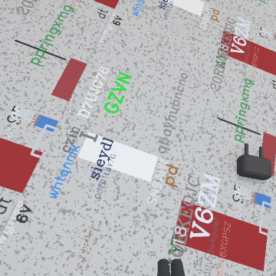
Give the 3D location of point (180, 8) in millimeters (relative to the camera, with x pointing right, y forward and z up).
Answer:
(61, 355, 185)

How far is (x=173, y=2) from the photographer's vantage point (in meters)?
0.356

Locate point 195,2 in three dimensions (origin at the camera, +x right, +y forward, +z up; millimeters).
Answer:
(84, 364, 199)

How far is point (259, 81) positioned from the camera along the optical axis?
0.334 metres

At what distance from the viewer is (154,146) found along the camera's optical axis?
27.9 cm

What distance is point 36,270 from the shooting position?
0.732ft

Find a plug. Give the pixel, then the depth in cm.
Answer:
[254, 166], 26.8 cm

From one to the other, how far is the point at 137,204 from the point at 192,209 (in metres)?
0.059

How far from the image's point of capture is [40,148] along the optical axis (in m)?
0.259

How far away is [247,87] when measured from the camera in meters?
0.328

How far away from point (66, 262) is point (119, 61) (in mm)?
222

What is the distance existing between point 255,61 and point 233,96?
73 millimetres

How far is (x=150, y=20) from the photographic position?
0.338 metres

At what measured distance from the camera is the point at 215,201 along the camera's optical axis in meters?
0.268
